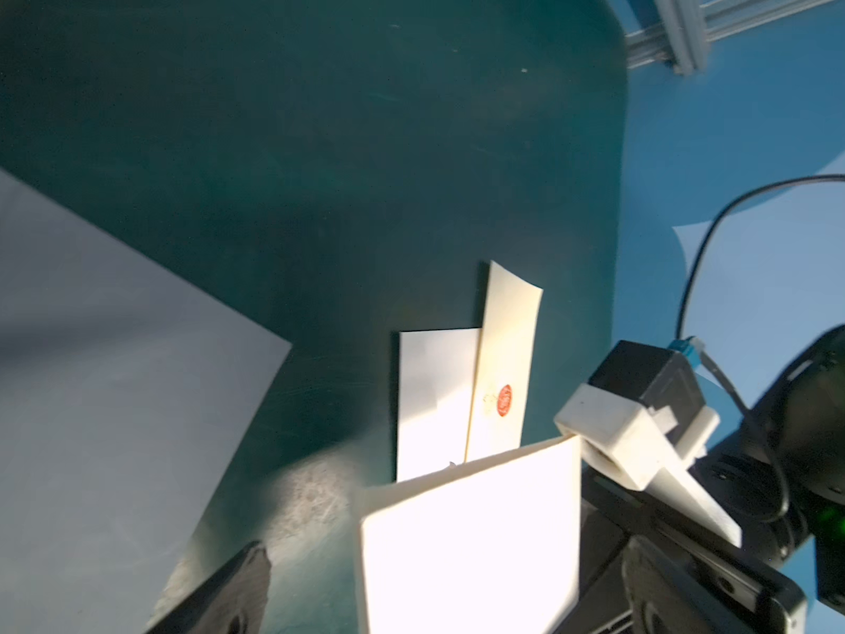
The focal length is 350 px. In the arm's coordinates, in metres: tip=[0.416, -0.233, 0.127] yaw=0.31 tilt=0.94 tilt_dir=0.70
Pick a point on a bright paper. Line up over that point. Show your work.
Bright paper: pixel (468, 549)
Where the gripper would land: (413, 521)
Offset right in the picture ~ 0.019 m
Offset up in the picture ~ -0.017 m
Picture right, in the arm's axes = (cos(yaw), sin(yaw)) = (cos(0.31), sin(0.31)) = (0.952, 0.305)
Picture up, in the arm's axes = (-sin(yaw), cos(yaw)) = (-0.305, 0.952)
Move = offset right * picture right + offset up * picture up = 0.019 * (0.952, 0.305) + (-0.017) * (-0.305, 0.952) = (0.023, -0.010) m
Target = tip + move = (0.416, -0.233) + (0.023, -0.010) = (0.439, -0.243) m
Length of the move = sqrt(0.023**2 + (-0.010)**2) = 0.025 m
Lined up before moving (within 0.02 m)? 0.025 >= 0.02, so no
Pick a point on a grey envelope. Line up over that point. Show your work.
Grey envelope: pixel (84, 411)
Where the gripper would land: (413, 521)
Offset right in the picture ~ -0.055 m
Offset up in the picture ~ 0.025 m
Picture right, in the arm's axes = (cos(yaw), sin(yaw)) = (cos(0.31), sin(0.31)) = (0.952, 0.305)
Picture up, in the arm's axes = (-sin(yaw), cos(yaw)) = (-0.305, 0.952)
Move = offset right * picture right + offset up * picture up = -0.055 * (0.952, 0.305) + 0.025 * (-0.305, 0.952) = (-0.060, 0.007) m
Target = tip + move = (0.416, -0.233) + (-0.060, 0.007) = (0.356, -0.226) m
Length of the move = sqrt((-0.060)**2 + 0.007**2) = 0.060 m
Lined up before moving (within 0.02 m)? 0.060 >= 0.02, so no
